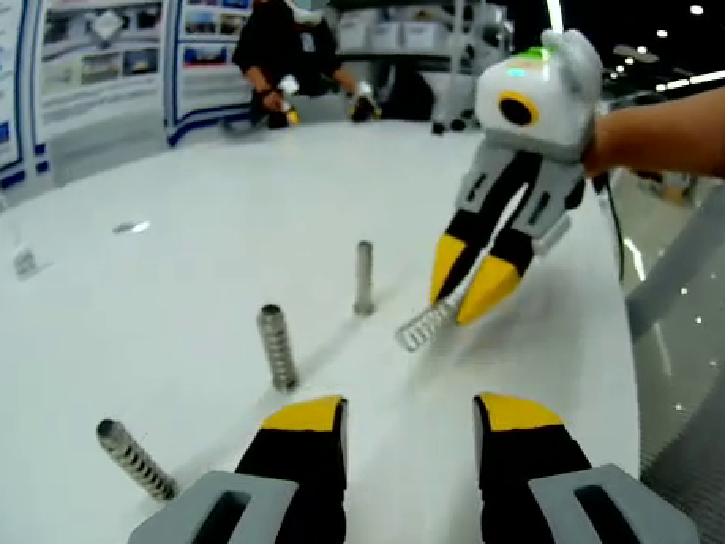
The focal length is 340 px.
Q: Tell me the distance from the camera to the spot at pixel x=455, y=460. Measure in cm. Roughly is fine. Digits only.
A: 15
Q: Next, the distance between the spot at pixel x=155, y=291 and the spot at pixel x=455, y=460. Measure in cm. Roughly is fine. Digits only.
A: 28
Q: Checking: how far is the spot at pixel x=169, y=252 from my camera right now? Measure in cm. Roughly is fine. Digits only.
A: 34
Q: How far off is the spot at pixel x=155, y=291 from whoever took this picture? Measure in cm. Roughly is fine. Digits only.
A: 27
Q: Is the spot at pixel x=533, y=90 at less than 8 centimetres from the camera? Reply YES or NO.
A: NO.
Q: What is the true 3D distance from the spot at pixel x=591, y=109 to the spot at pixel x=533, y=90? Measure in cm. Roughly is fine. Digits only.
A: 5
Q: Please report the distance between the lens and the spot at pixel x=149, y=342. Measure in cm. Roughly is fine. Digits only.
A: 22
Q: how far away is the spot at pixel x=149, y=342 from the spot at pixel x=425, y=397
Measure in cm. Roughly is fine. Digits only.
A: 20
